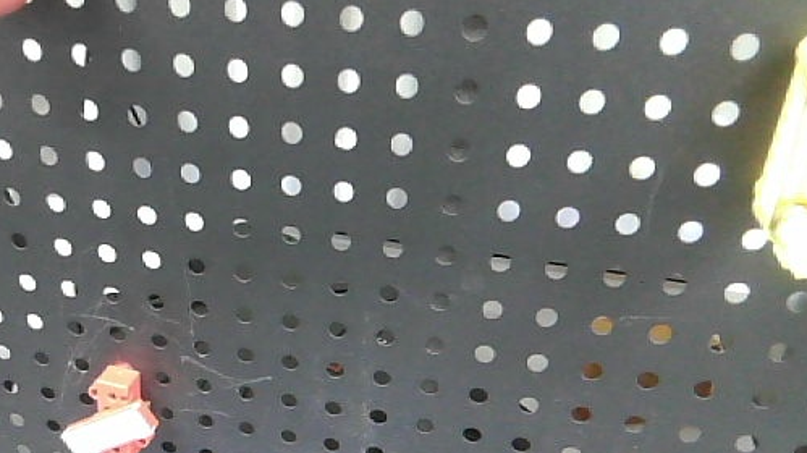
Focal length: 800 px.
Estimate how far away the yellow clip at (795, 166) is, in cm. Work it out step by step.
Real span ≈ 5.3 cm
Endpoints: (795, 50), (795, 277)
Apparent span = 277 - 50 = 227 px
Distance = focal length × real span / apparent span = 800 × 5.3 / 227 = 18.7 cm
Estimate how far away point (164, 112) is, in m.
0.241
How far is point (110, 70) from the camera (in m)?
0.239
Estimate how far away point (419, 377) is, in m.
0.262
